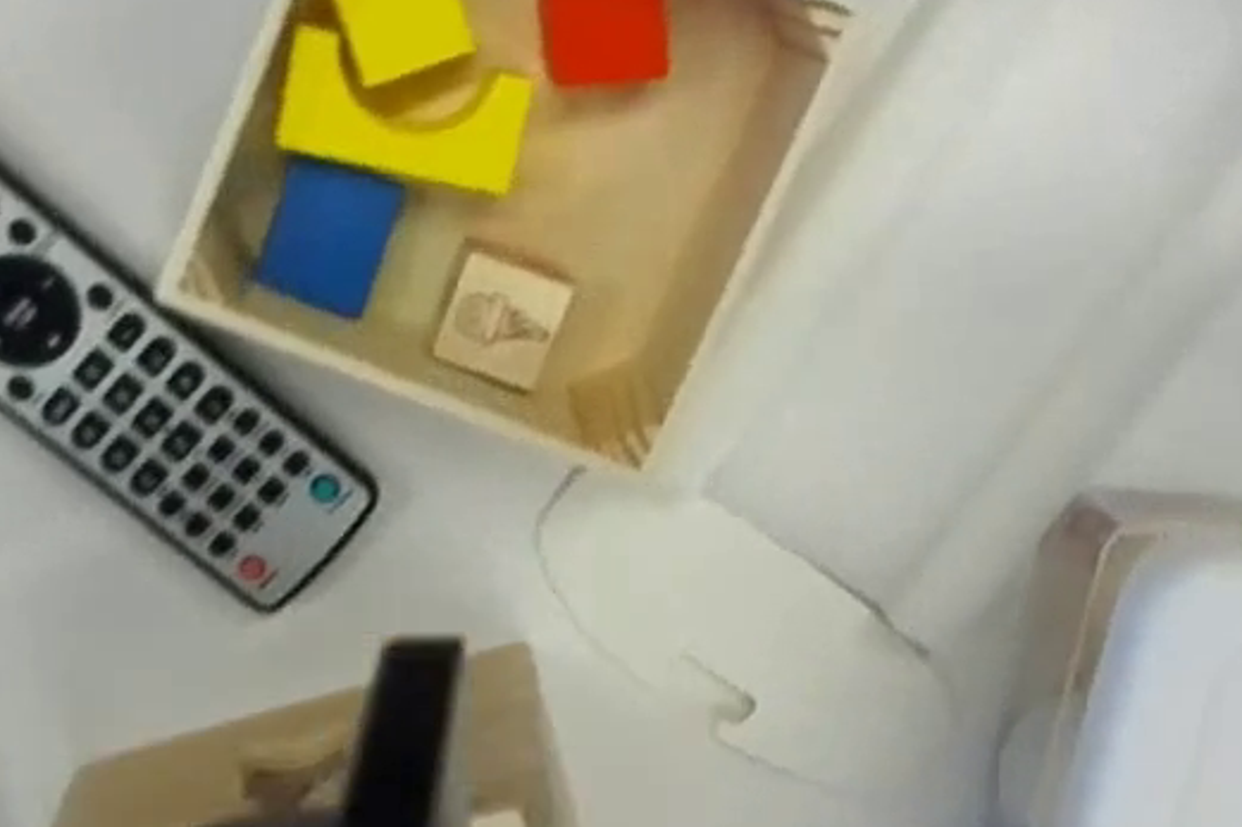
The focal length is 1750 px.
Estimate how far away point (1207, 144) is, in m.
0.488
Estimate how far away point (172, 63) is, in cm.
45.6
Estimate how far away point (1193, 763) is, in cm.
44.3
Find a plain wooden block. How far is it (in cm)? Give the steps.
Pixel: (511, 303)
Edges: (479, 374), (523, 265)
Size in the image = sqrt((523 - 479)**2 + (374 - 265)**2) = 118 px
True size ~ 3.2 cm
Distance = focal length * true size / size in the image = 1750 * 3.2 / 118 = 47.5 cm
